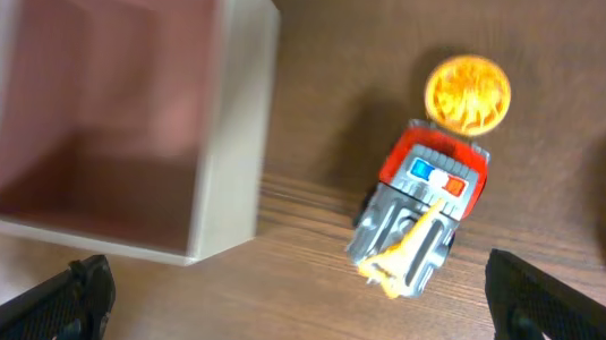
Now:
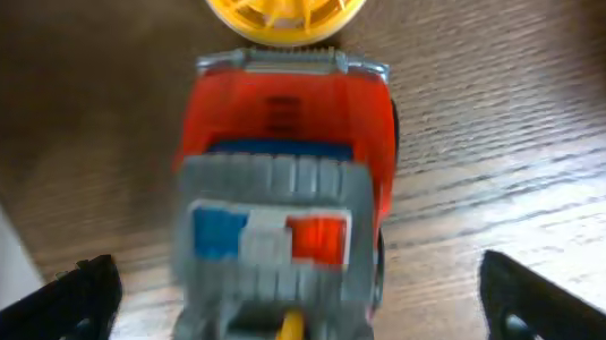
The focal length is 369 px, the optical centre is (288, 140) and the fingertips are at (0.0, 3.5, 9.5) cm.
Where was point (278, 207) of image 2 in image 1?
[445, 171]
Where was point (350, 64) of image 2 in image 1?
[476, 147]
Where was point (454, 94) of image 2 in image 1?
[515, 190]
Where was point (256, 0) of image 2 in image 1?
[446, 109]
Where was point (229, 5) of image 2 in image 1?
[434, 105]
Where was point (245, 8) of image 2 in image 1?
[440, 110]
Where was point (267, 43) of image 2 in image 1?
[444, 127]
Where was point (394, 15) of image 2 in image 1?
[500, 142]
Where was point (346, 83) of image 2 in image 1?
[475, 151]
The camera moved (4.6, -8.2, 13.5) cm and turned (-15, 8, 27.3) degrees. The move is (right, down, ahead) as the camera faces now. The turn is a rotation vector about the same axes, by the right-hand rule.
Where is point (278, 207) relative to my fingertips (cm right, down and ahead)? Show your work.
Same point in image 1: (445, 171)
Lens distortion: small
Corrected for the turn = (445, 171) rotated by (15, -8, -27.3) degrees = (367, 15)
Disparity in y = 15 - 207 = -192 px
Pixels from centre = 15 - 140 = -125 px
Depth = (focal length × move down - pixels from centre × move ahead) / disparity = (369 × (-8.2) - (-125) × 13.5) / (-192) = (-3025.8 - (-1687.5)) / (-192) = -1338.3 / (-192) = 7.0 cm
Right of the camera = (x - centre x) × depth / focal length = (278 - 288) × 7.0 / 369 = -0.2 cm
Down from the camera = (y - centre y) × depth / focal length = (207 - 140) × 7.0 / 369 = 1.3 cm
Offset = (right, down, depth) - fingertips = (-0.2, 1.3, 7.0) - (0.0, 3.5, 9.5) = (-0.2, -2.2, -2.5) cm
Would closing now pinch that exact spot? no
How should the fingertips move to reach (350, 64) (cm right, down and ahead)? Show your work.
Same point in image 1: (476, 147)
Lens distortion: small
Corrected for the turn = (476, 147) rotated by (15, -8, -27.3) degrees = (385, -22)
Disparity in y = -22 - 64 = -86 px
Pixels from centre = -22 - 140 = -162 px
Depth = (focal length × move down - pixels from centre × move ahead) / disparity = (369 × (-8.2) - (-162) × 13.5) / (-86) = (-3025.8 - (-2187)) / (-86) = -838.8 / (-86) = 9.8 cm
Right of the camera = (x - centre x) × depth / focal length = (350 - 288) × 9.8 / 369 = 1.6 cm
Down from the camera = (y - centre y) × depth / focal length = (64 - 140) × 9.8 / 369 = -2.0 cm
Offset = (right, down, depth) - fingertips = (1.6, -2.0, 9.8) - (0.0, 3.5, 9.5) = (1.6, -5.5, 0.3) cm
Would closing now pinch that exact spot? no
